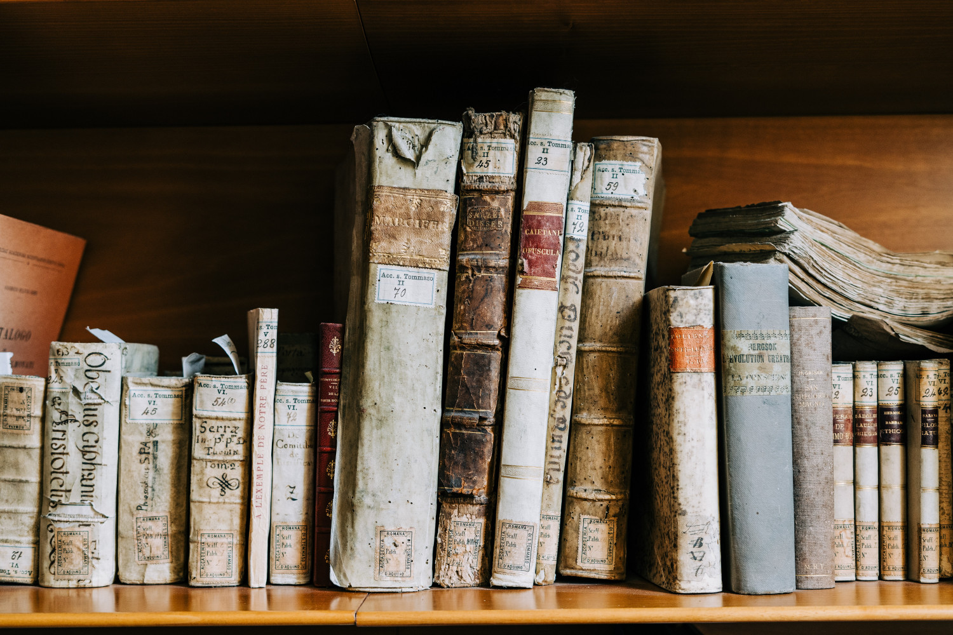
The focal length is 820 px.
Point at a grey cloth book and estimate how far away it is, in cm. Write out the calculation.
Pixel: (756, 425)
Edges: (750, 263), (762, 591)
Size in pixels = √((762 - 750)² + (591 - 263)²) = 328 px
Physical size ≈ 22.1 cm
Distance from the camera = focal length × physical size / size in pixels = 820 × 22.1 / 328 = 55.2 cm
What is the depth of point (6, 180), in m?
0.748
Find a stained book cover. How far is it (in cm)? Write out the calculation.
Pixel: (476, 345)
Edges: (460, 585), (495, 113)
Size in pixels = √((495 - 460)² + (585 - 113)²) = 473 px
Physical size ≈ 32.9 cm
Distance from the camera = focal length × physical size / size in pixels = 820 × 32.9 / 473 = 57.0 cm
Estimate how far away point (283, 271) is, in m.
0.744
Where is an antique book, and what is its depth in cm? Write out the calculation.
Pixel: (532, 336)
Edges: (513, 583), (551, 89)
Size in pixels = √((551 - 513)² + (583 - 89)²) = 495 px
Physical size ≈ 34.3 cm
Distance from the camera = focal length × physical size / size in pixels = 820 × 34.3 / 495 = 56.8 cm
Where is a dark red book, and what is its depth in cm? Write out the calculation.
Pixel: (327, 442)
Edges: (321, 585), (331, 324)
Size in pixels = √((331 - 321)² + (585 - 324)²) = 261 px
Physical size ≈ 18.3 cm
Distance from the camera = focal length × physical size / size in pixels = 820 × 18.3 / 261 = 57.5 cm
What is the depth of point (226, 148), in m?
0.755
